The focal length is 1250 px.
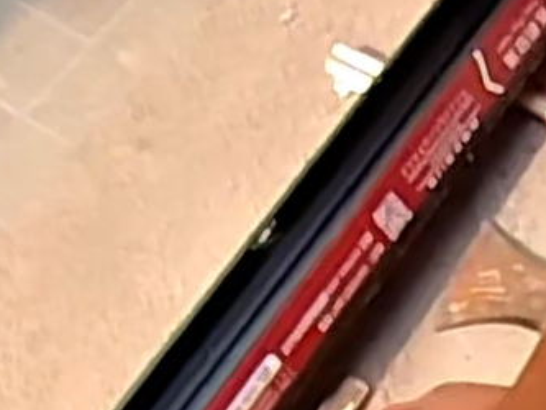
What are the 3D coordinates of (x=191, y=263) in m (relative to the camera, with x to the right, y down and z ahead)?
(-0.057, 0.041, 0.874)

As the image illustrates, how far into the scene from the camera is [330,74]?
3.133ft

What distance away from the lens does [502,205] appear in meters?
0.907

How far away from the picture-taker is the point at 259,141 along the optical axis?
3.058ft

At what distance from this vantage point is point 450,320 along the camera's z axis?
0.860 metres

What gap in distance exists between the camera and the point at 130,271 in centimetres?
87.6

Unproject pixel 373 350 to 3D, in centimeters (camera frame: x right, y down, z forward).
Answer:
(6.7, 9.7, 83.9)

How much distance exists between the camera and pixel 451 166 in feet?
2.870

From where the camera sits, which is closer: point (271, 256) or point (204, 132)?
point (271, 256)

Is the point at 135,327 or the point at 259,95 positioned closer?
the point at 135,327

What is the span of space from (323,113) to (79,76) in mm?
1231

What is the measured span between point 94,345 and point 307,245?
0.160 metres

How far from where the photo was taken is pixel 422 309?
0.862 metres

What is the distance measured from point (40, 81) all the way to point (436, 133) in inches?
53.53

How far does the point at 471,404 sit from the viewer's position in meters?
0.707

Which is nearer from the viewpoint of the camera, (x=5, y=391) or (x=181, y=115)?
(x=5, y=391)

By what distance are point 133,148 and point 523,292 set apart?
30.0cm

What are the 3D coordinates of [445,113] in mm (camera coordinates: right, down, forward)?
(119, -63, 876)

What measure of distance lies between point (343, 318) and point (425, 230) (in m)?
0.099

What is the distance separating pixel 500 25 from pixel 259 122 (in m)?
0.188

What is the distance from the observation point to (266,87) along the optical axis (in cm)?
95.9
